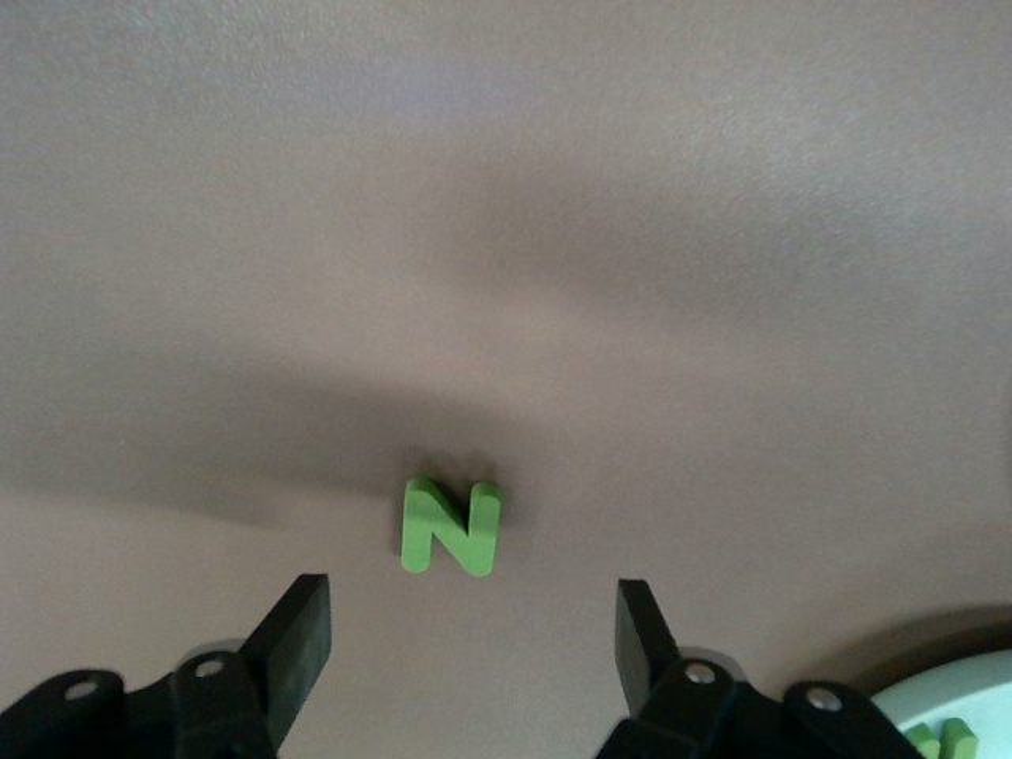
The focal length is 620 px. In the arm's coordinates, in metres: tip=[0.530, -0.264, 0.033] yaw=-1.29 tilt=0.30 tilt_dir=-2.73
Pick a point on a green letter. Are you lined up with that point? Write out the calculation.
Green letter: at (430, 514)
Spot straight below the gripper: (473, 543)
Offset right in the image ≈ -0.012 m
Offset up in the image ≈ 0.012 m
Image right, in the arm's axes = (cos(yaw), sin(yaw)) = (cos(-1.29), sin(-1.29)) = (0.277, -0.961)
Image up, in the arm's axes = (-sin(yaw), cos(yaw)) = (0.961, 0.277)
Move = offset right × image right + offset up × image up = -0.012 × (0.277, -0.961) + 0.012 × (0.961, 0.277) = (0.008, 0.015) m
New position = tip + move = (0.530, -0.264) + (0.008, 0.015) = (0.538, -0.249) m
Length of the move = √(0.008² + 0.015²) = 0.017 m
Lined up (within 0.02 m)? 0.017 < 0.02, so yes
